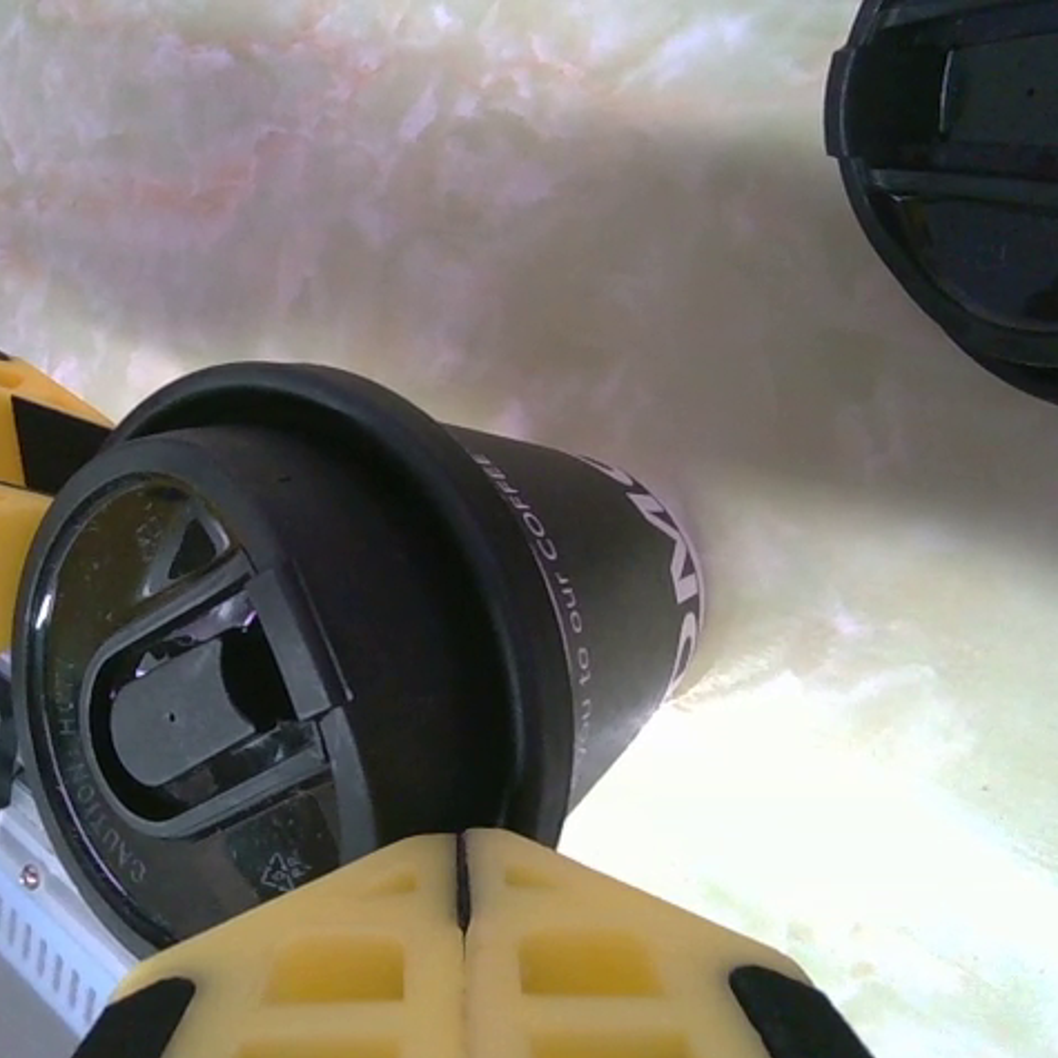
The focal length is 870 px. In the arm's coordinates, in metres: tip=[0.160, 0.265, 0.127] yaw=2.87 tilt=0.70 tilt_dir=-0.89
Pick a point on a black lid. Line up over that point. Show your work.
Black lid: at (985, 123)
Where the gripper would land: (761, 676)
Gap right in the picture ≈ 0.044 m
Gap up in the picture ≈ 0.090 m
Picture right, in the arm's axes = (cos(yaw), sin(yaw)) = (cos(2.87), sin(2.87)) = (-0.963, 0.268)
Picture up, in the arm's axes = (-sin(yaw), cos(yaw)) = (-0.268, -0.963)
Move = gap right × picture right + gap up × picture up = 0.044 × (-0.963, 0.268) + 0.090 × (-0.268, -0.963) = (-0.066, -0.075) m
Goal = tip + move = (0.160, 0.265) + (-0.066, -0.075) = (0.094, 0.190) m
Length of the move = √((-0.066)² + (-0.075)²) = 0.100 m
Already lined up (within 0.02 m)? 0.100 ≥ 0.02, so no
